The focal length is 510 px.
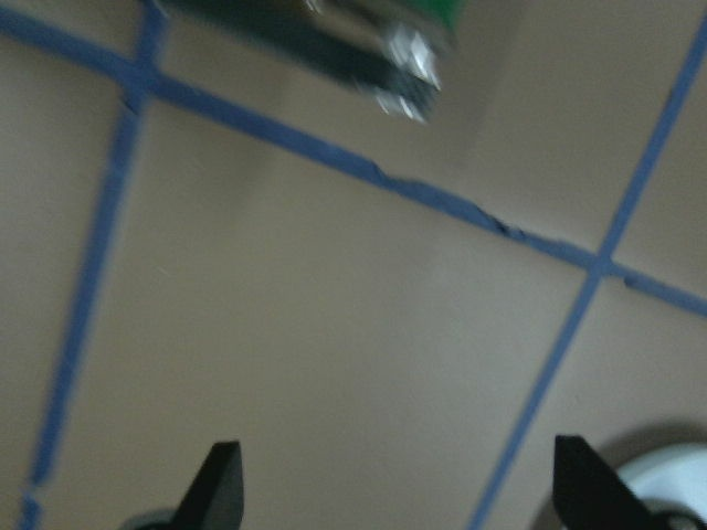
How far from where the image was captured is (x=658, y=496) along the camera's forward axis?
337 millimetres

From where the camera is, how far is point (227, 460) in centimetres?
13.2

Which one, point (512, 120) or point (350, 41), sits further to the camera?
point (512, 120)

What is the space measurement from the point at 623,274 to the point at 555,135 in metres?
0.093

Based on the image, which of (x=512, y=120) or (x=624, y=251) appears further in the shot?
(x=624, y=251)

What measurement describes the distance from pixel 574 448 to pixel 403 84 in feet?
0.404

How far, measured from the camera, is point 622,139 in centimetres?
26.4

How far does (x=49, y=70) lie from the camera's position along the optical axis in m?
0.202

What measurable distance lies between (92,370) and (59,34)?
0.481 feet

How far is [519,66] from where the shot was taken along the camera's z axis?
0.794 ft

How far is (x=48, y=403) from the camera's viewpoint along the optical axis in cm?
24.2

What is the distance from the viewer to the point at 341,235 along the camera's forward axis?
24.7 cm

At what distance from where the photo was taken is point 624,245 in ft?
0.930

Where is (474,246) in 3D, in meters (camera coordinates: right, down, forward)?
(0.060, -0.009, 0.264)

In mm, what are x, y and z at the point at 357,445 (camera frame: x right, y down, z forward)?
(0, 101, 284)

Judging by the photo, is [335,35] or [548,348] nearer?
[335,35]

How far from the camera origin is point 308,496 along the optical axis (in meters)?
0.287

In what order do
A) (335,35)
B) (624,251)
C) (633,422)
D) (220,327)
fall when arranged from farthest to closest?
(633,422), (624,251), (220,327), (335,35)

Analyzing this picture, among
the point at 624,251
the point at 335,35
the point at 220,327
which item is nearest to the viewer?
the point at 335,35

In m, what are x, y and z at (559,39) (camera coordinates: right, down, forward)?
(0.095, -0.107, 0.242)

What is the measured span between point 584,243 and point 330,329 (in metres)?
0.145

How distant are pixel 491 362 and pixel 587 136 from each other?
5.13 inches

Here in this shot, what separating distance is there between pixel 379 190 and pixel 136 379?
14.9 cm
